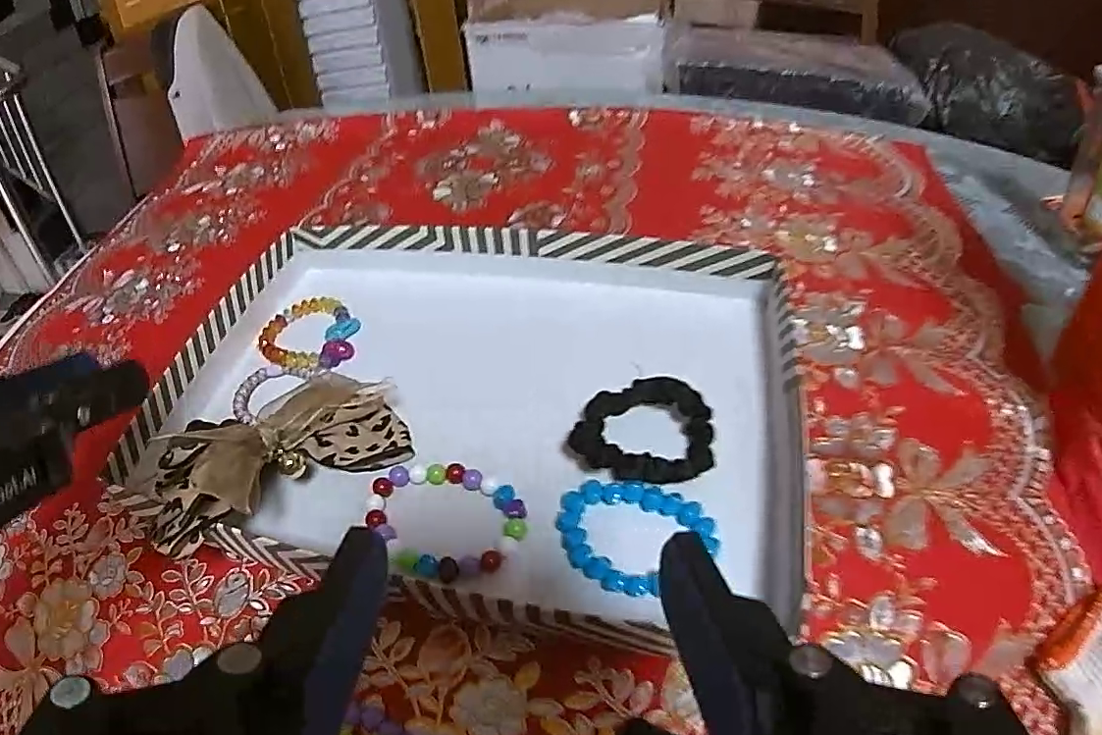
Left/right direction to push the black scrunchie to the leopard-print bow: left.
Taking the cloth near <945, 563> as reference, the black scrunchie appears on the left side in the photo.
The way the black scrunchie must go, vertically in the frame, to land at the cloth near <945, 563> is down.
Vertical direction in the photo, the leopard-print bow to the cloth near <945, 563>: down.
